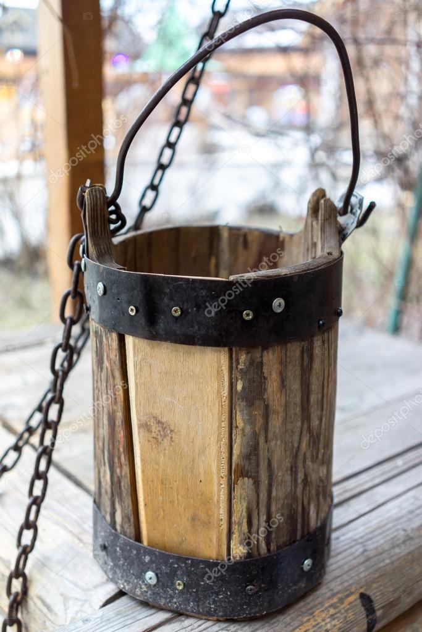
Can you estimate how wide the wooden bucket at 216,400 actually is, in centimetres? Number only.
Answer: 23.4
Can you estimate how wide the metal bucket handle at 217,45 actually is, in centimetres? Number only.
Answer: 22.2
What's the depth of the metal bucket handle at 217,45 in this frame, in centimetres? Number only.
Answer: 89.9
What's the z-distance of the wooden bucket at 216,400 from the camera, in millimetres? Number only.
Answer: 919
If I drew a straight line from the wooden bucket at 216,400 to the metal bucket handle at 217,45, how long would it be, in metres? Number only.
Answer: 0.332
